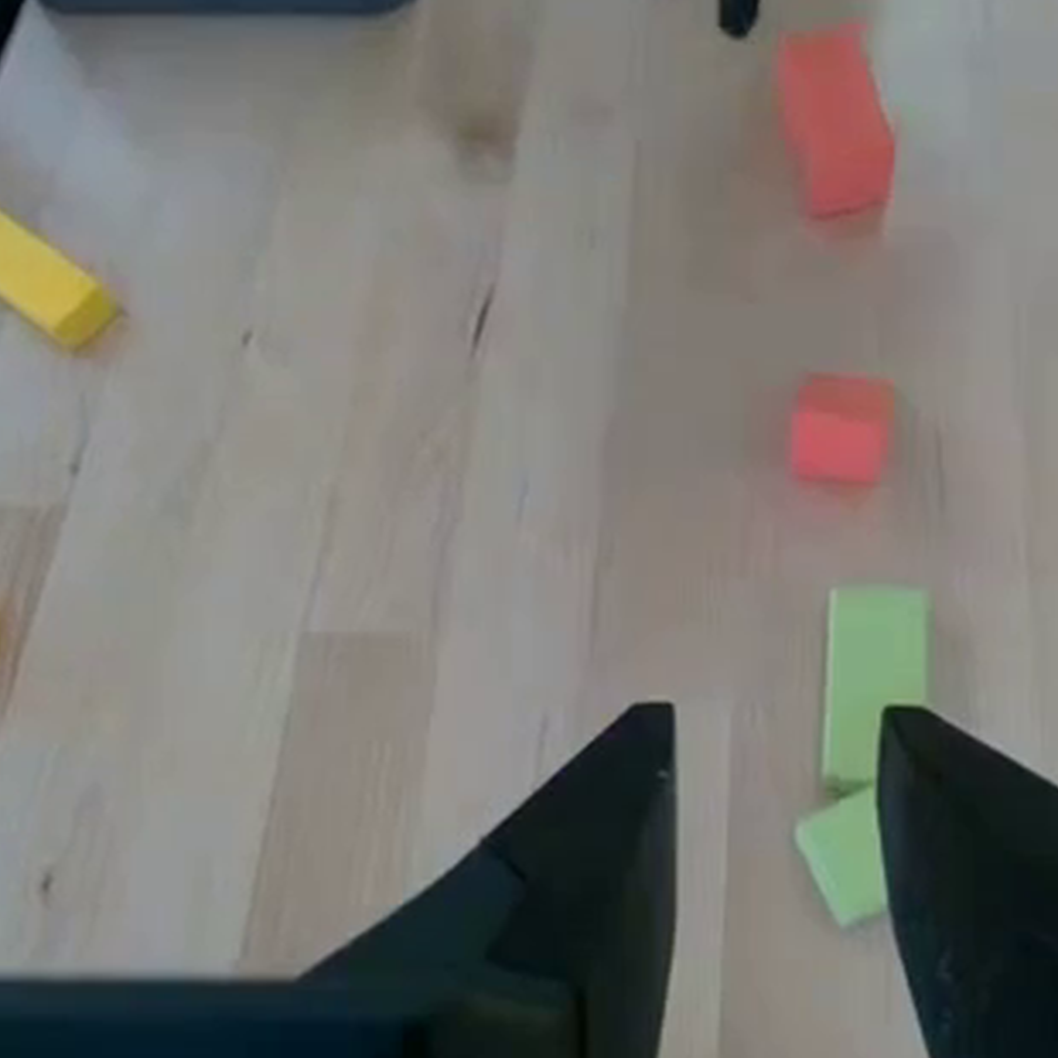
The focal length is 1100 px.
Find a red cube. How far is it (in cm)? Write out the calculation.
Position in the image: (844, 428)
Opposite edges: (794, 425), (892, 435)
Size in pixels = √((892 - 794)² + (435 - 425)²) = 99 px
Physical size ≈ 3.2 cm
Depth = focal length · physical size / size in pixels = 1100 · 3.2 / 99 = 35.6 cm
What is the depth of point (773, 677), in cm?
34.8
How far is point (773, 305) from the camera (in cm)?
40.6
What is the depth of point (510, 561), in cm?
36.9
